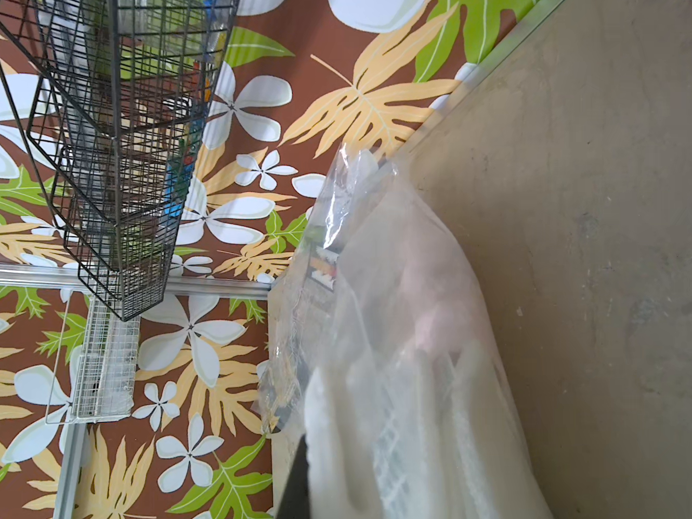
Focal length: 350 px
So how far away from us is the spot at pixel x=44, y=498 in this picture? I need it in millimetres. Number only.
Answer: 618
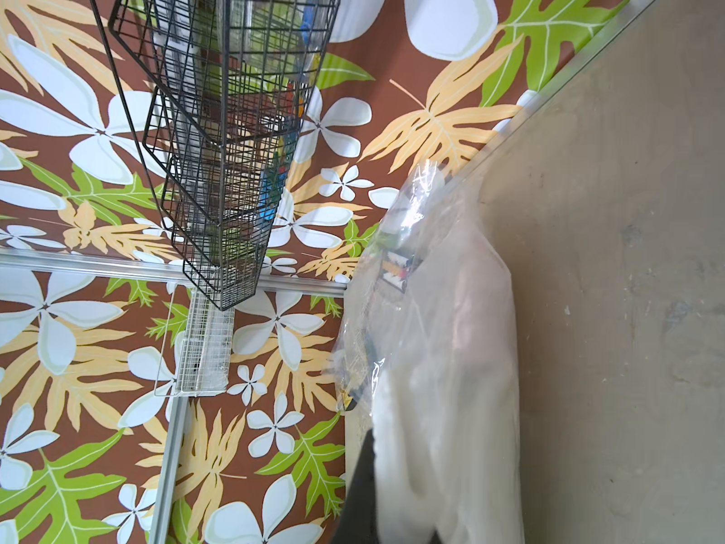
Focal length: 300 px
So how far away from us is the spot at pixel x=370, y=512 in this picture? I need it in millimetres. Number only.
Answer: 64
